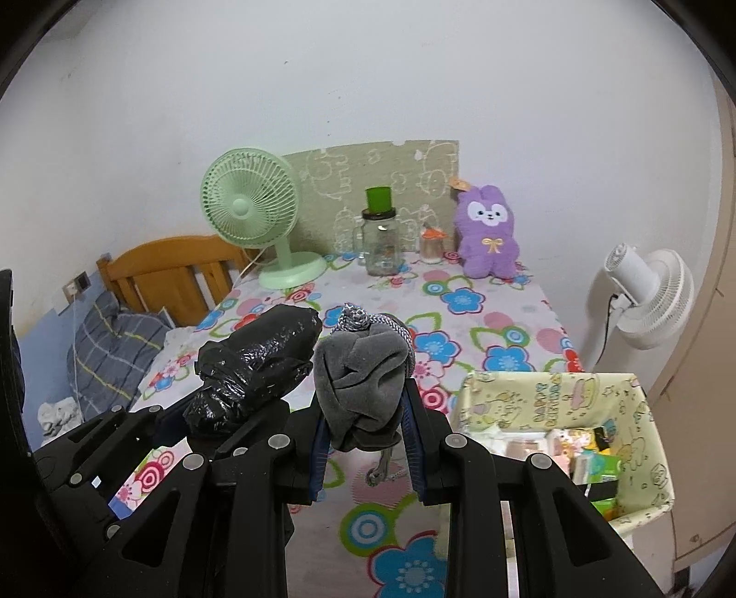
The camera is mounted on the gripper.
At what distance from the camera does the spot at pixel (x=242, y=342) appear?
Estimated at 13.3 centimetres.
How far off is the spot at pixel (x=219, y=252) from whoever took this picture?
Approximately 76.4 centimetres.
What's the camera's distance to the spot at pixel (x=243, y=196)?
I'd say 46.4 centimetres.
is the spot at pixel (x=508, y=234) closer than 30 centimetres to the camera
no
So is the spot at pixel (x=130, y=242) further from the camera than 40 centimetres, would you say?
yes
